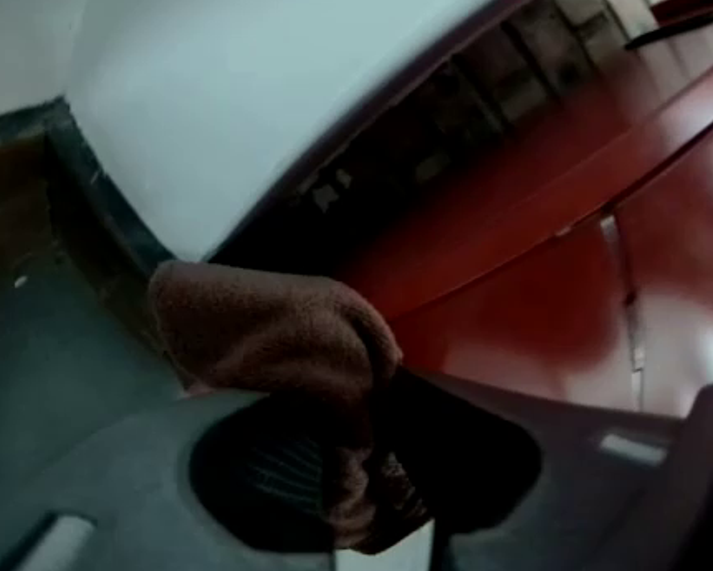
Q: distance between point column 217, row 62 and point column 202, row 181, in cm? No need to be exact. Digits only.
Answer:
6
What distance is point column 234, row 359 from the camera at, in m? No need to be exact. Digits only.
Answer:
0.09
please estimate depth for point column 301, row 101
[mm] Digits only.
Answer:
76
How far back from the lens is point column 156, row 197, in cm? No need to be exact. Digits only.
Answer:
12
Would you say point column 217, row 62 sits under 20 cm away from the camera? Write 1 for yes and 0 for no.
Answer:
1
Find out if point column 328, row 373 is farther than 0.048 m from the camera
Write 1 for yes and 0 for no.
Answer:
1
